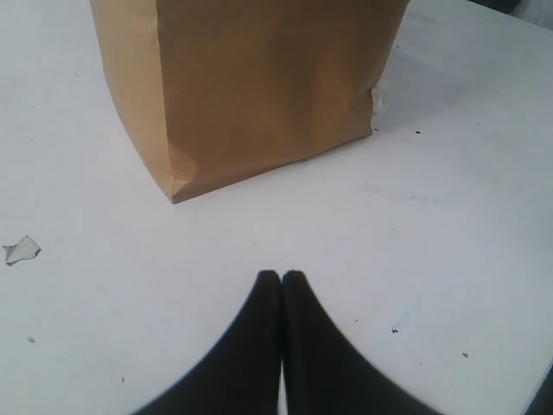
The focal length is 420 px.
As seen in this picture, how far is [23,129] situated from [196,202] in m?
0.187

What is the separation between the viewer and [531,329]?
27.3 centimetres

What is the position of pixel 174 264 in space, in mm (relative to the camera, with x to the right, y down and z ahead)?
(-68, 52, 291)

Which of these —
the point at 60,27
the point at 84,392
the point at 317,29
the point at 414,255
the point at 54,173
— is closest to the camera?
the point at 84,392

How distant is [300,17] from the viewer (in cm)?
26.2

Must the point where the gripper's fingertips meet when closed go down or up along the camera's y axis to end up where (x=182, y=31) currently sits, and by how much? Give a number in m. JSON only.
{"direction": "up", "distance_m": 0.118}

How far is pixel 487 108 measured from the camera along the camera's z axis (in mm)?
482

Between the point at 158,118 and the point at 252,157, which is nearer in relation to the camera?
the point at 158,118

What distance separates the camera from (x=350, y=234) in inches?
12.70

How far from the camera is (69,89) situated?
0.447 meters

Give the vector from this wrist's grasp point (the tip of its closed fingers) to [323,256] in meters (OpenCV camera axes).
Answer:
(0.033, 0.017, 0.185)

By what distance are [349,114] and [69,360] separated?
10.64 inches

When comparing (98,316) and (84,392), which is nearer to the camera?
(84,392)

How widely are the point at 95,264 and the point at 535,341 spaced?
0.286 metres

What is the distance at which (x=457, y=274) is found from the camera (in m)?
0.302

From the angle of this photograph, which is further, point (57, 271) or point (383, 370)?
point (57, 271)

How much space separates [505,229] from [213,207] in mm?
231

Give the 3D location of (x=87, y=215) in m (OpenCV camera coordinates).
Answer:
(-0.139, 0.020, 0.319)

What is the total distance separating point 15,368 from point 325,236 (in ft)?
0.682

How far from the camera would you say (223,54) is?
10.05 inches

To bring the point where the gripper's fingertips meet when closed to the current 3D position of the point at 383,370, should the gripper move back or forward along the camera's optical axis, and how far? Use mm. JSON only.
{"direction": "forward", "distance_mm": 126}

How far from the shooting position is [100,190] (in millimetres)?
339

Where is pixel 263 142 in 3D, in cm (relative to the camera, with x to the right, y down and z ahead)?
(-0.9, -3.6, 32.7)

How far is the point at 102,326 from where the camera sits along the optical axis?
25.4 centimetres

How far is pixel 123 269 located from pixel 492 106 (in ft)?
1.403

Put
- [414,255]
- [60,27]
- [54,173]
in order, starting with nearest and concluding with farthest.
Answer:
[414,255]
[54,173]
[60,27]

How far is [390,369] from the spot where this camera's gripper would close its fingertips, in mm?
159
